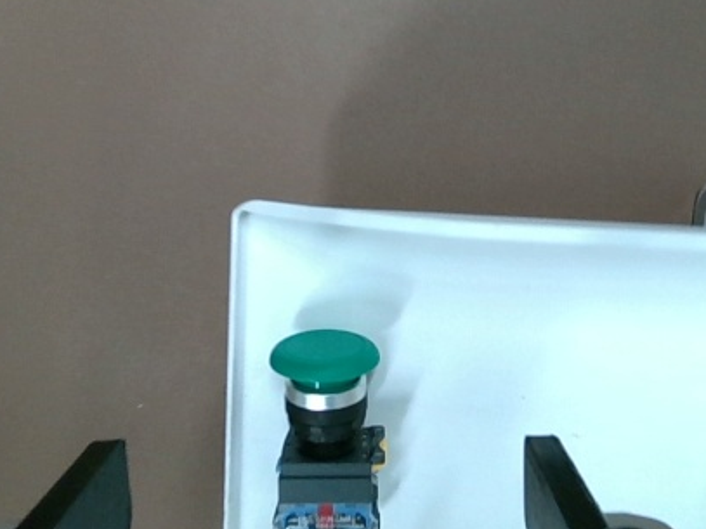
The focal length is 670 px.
What's the camera depth reading for the green cap at (321,359)? (Unit: m)
=> Its depth is about 0.232 metres.
